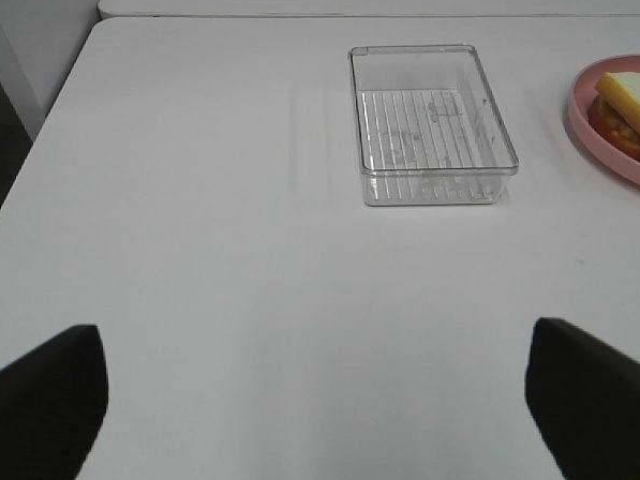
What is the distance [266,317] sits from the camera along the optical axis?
0.41 m

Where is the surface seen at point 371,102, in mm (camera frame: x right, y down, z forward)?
(57, -151, 577)

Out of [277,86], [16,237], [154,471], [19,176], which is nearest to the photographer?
[154,471]

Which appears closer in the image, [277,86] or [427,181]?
[427,181]

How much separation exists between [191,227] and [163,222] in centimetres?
2.6

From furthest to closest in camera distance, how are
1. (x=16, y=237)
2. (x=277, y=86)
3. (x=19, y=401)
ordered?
(x=277, y=86) → (x=16, y=237) → (x=19, y=401)

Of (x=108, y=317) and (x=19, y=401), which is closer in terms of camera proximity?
(x=19, y=401)

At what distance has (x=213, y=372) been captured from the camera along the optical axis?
0.38 metres

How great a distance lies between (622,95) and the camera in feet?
1.66

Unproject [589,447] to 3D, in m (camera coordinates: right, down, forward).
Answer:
(0.050, 0.038, 0.101)

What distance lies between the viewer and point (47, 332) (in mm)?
400

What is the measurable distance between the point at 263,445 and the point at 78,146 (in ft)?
1.16

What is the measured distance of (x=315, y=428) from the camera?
358mm

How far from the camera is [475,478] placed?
0.34 meters

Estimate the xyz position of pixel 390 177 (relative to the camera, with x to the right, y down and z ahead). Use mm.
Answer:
(60, -53, 447)

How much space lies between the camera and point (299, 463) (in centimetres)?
34.4

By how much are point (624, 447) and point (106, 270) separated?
412 millimetres

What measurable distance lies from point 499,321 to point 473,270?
0.160 feet

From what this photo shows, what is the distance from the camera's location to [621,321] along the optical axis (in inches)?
16.14

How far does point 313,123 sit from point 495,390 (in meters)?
0.32

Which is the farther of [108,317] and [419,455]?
[108,317]

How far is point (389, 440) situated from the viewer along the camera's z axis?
13.90 inches

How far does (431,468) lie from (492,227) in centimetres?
21.5
